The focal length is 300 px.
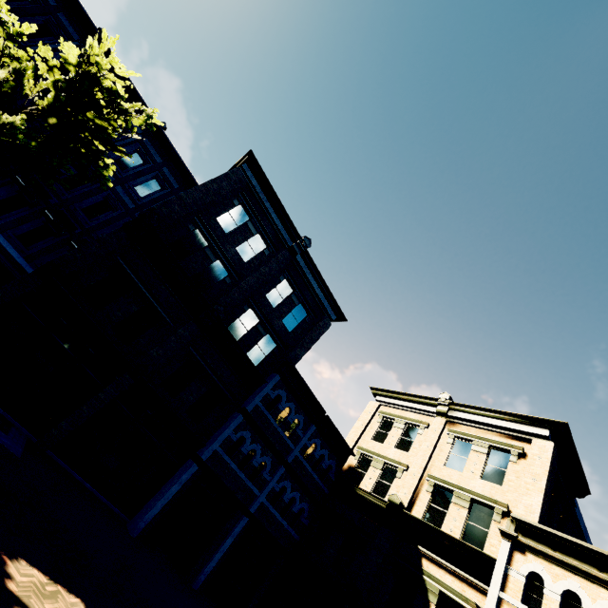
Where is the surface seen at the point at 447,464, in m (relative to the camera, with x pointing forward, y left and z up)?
(16.48, -7.80, -8.68)

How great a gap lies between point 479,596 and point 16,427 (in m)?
18.0

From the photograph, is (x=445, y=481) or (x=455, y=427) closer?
(x=445, y=481)

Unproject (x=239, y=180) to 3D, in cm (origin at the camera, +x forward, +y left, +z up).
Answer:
(1656, 349, 675)

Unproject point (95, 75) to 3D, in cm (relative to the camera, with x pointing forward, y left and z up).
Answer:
(993, 681, 746)

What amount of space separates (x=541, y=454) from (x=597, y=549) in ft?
14.2

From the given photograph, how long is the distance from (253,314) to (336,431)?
8906 mm

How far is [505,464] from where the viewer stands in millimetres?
15023

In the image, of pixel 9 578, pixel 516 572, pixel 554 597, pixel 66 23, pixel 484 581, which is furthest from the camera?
pixel 66 23

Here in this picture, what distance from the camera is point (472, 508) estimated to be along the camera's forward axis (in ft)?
46.5

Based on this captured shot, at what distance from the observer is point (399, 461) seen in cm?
1756

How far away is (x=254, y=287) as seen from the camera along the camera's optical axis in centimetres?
1672

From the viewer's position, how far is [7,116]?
30.4ft

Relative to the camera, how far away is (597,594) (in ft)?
32.0

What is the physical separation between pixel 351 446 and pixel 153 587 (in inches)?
516

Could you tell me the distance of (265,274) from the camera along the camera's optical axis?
17234mm

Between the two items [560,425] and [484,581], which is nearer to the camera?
[484,581]

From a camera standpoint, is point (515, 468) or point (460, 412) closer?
point (515, 468)

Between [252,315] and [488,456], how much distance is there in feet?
47.3

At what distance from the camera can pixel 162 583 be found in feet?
35.4

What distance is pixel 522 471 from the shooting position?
1427 cm

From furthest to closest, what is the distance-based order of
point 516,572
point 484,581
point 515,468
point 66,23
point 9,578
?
point 66,23
point 515,468
point 484,581
point 516,572
point 9,578

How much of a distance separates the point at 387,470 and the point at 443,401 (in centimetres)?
542
